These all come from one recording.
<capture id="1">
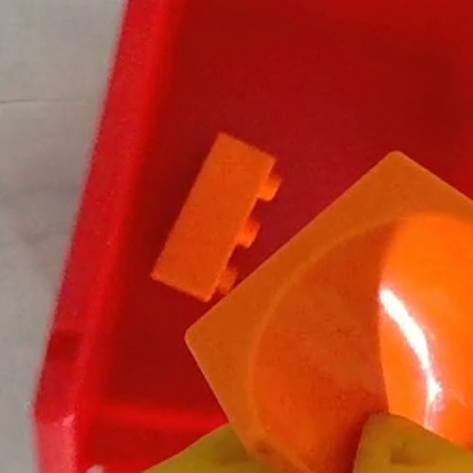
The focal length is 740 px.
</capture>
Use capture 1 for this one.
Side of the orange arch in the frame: right.
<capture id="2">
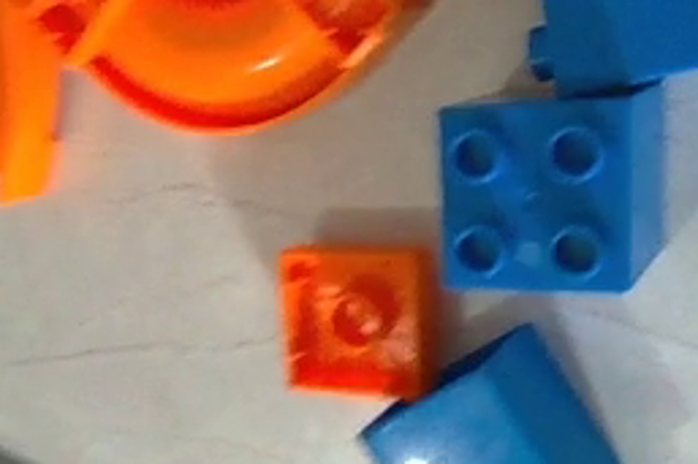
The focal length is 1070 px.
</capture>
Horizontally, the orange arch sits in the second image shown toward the left.
